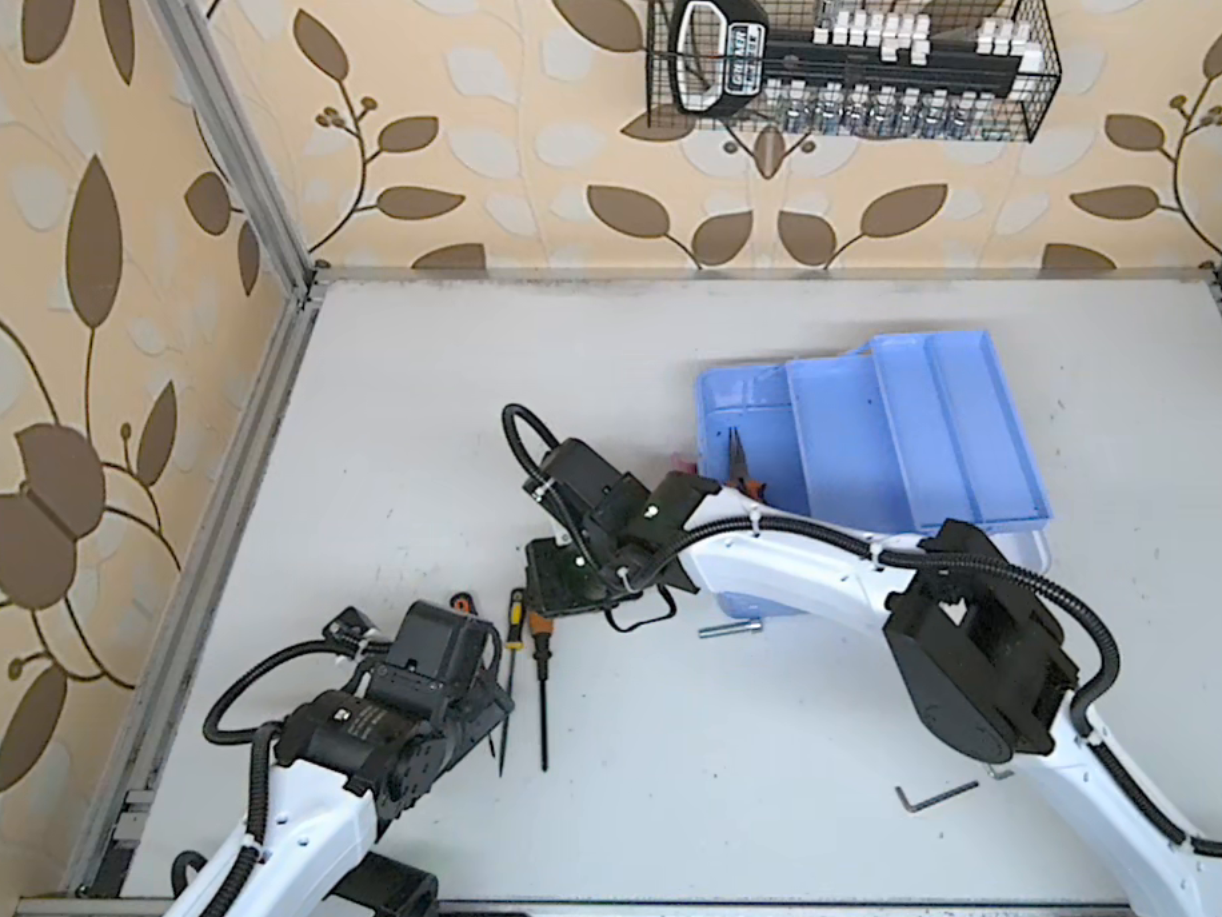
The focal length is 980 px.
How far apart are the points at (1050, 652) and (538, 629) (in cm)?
48.6
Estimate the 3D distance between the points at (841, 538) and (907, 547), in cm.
4.3
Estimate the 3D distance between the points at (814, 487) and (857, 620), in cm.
31.9
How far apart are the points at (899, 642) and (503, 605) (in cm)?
49.5
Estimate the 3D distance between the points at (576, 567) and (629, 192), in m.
0.510
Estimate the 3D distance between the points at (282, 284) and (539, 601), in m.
0.653
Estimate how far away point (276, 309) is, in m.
1.256
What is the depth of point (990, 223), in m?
1.213
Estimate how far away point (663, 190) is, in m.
1.169
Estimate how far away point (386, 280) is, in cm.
123.2
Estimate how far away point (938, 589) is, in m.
0.627
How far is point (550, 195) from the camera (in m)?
1.173
